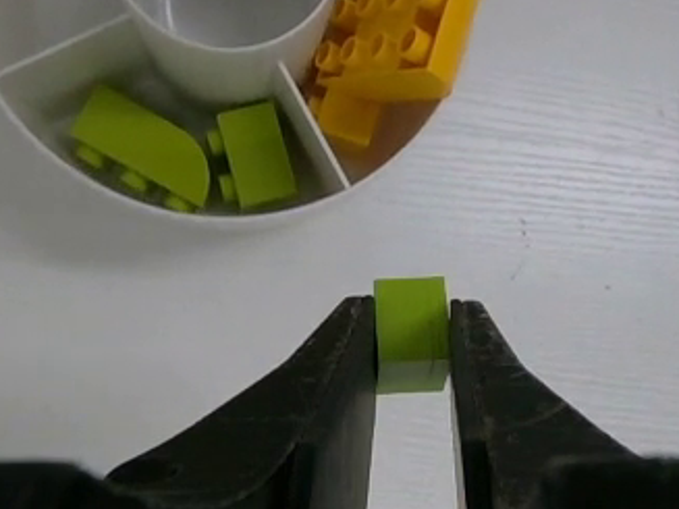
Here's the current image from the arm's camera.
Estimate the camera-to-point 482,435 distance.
approx. 8.3 centimetres
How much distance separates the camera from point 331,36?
approx. 26.9 centimetres
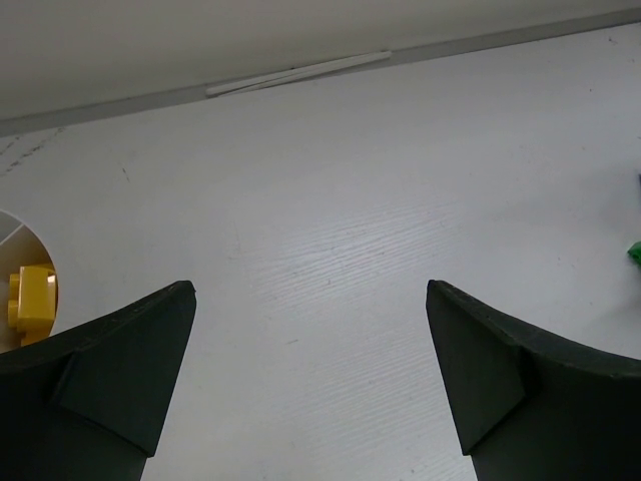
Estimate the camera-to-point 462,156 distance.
approx. 46.1 centimetres
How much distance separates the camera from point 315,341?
approx. 36.7 centimetres
